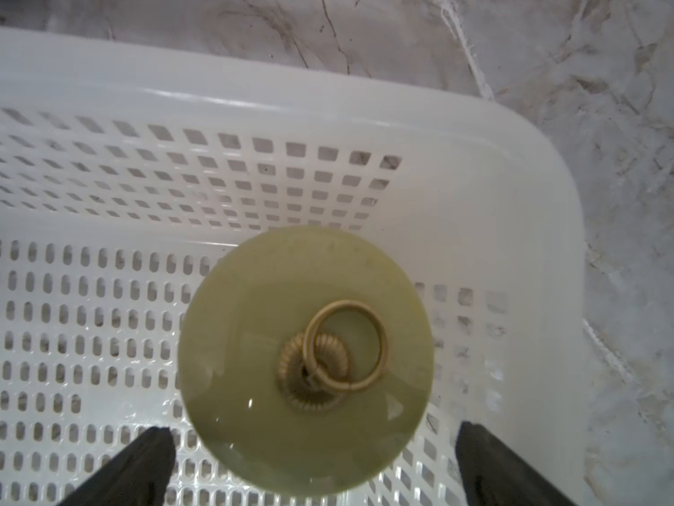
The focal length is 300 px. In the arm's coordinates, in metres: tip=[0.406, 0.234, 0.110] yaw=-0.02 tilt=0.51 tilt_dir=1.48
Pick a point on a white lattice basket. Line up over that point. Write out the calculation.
White lattice basket: at (87, 164)
Going straight down, the gripper lands at: (318, 442)
Offset right in the picture ≈ -0.088 m
Offset up in the picture ≈ 0.087 m
Picture right, in the arm's axes = (cos(yaw), sin(yaw)) = (cos(-0.02), sin(-0.02)) = (1.000, -0.020)
Picture up, in the arm's axes = (-sin(yaw), cos(yaw)) = (0.020, 1.000)
Move = offset right × picture right + offset up × picture up = -0.088 × (1.000, -0.020) + 0.087 × (0.020, 1.000) = (-0.086, 0.089) m
Target = tip + move = (0.406, 0.234) + (-0.086, 0.089) = (0.320, 0.323) m
Length of the move = √((-0.086)² + 0.089²) = 0.124 m
Lined up before the move (within 0.02 m)? 0.124 ≥ 0.02, so no
